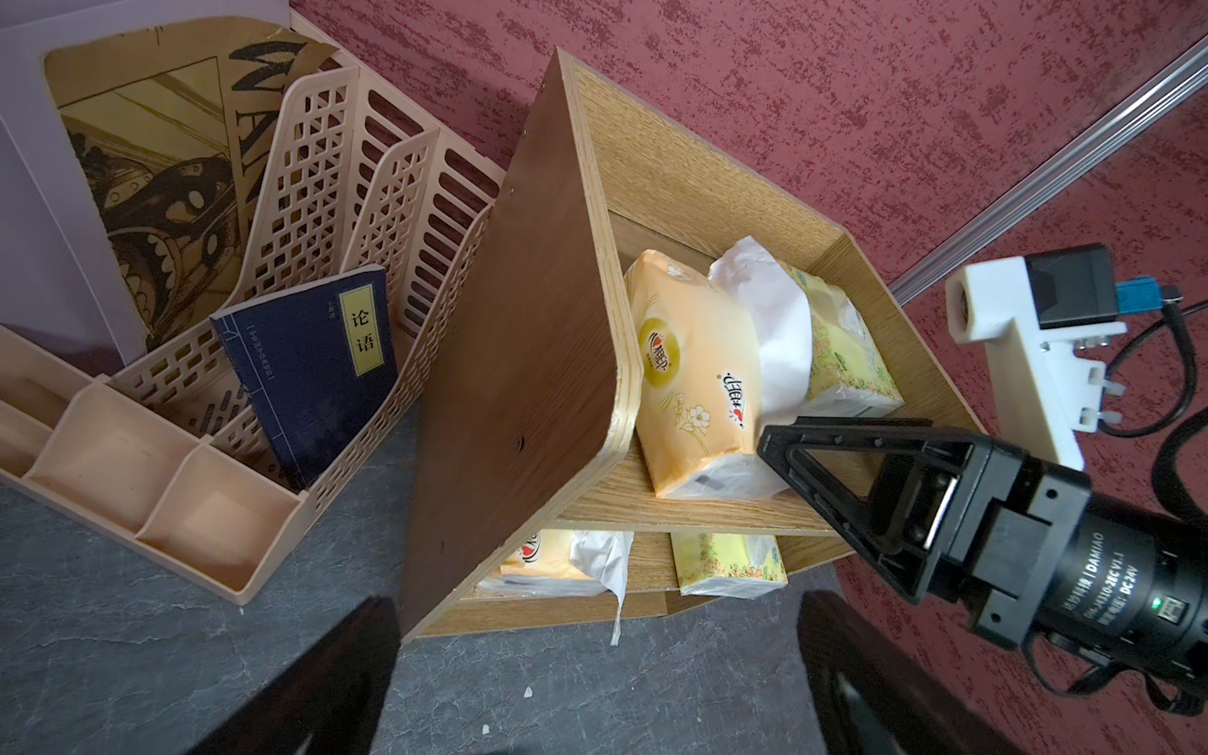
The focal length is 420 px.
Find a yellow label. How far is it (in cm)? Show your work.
Position in the image: (358, 307)
Edges: (355, 289), (368, 371)
Apparent size = sqrt((368 - 355)^2 + (371 - 289)^2) = 83 px
True size ≈ 8.5 cm
Distance from the camera = focal length * true size / apparent size = 420 * 8.5 / 83 = 43.0 cm
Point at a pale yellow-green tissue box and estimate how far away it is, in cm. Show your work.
Position in the image: (723, 564)
Edges: (676, 565), (783, 566)
Apparent size = sqrt((783 - 676)^2 + (566 - 565)^2) = 107 px
True size ≈ 9.6 cm
Distance from the camera = focal length * true size / apparent size = 420 * 9.6 / 107 = 37.7 cm
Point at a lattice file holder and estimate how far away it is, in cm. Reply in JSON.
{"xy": [140, 449], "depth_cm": 35.0}
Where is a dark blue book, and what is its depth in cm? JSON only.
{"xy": [307, 344], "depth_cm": 37.0}
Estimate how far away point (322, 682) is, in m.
0.070
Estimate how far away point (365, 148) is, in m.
0.422
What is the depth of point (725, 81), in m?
0.490
